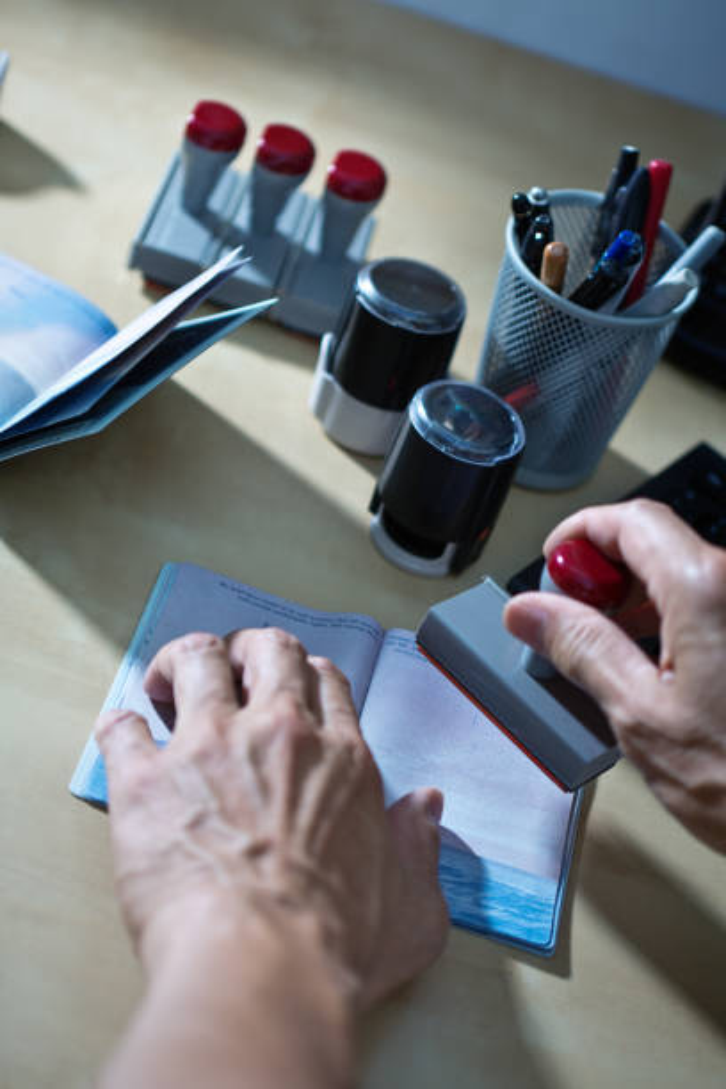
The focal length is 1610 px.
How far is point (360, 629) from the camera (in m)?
0.554
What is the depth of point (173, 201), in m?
0.676
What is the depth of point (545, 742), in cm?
51.5
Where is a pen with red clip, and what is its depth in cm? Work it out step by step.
Location: (650, 221)
Opposite edges: (629, 305), (664, 159)
Size in the image = sqrt((664 - 629)^2 + (305 - 159)^2) = 150 px
Physical size ≈ 5.5 cm
Distance = focal length * physical size / size in the image = 1610 * 5.5 / 150 = 59.0 cm
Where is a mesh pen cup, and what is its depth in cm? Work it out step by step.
Location: (570, 349)
Opposite edges: (552, 488), (591, 193)
Size in the image = sqrt((591 - 552)^2 + (488 - 193)^2) = 298 px
Physical size ≈ 11.1 cm
Distance = focal length * physical size / size in the image = 1610 * 11.1 / 298 = 60.0 cm
